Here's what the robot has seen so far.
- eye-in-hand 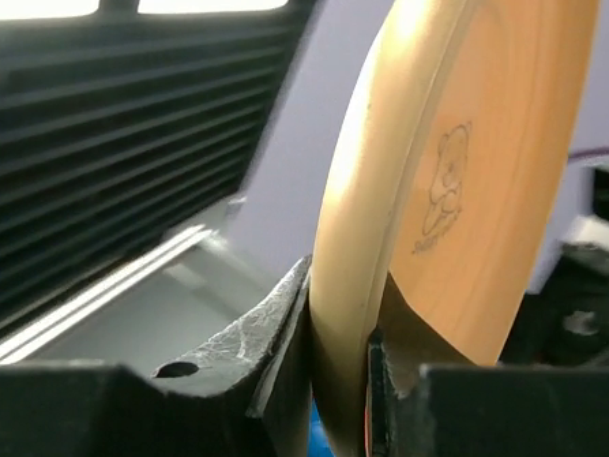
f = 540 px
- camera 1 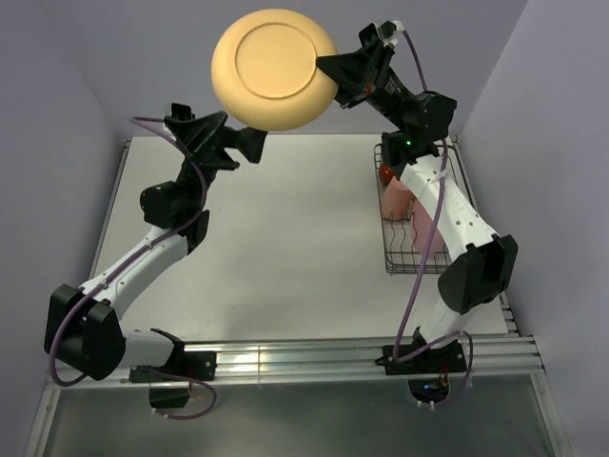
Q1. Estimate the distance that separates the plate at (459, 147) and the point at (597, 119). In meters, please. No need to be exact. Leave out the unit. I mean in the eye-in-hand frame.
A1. 0.6

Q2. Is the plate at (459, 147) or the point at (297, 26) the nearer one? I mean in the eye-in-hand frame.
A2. plate at (459, 147)

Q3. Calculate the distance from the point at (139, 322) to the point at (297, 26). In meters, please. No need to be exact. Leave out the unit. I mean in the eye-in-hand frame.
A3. 2.0

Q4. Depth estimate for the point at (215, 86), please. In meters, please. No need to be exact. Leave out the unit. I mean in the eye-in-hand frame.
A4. 2.9

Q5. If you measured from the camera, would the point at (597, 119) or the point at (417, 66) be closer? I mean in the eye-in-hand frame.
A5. point at (417, 66)

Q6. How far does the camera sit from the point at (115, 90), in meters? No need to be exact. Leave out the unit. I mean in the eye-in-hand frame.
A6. 2.3

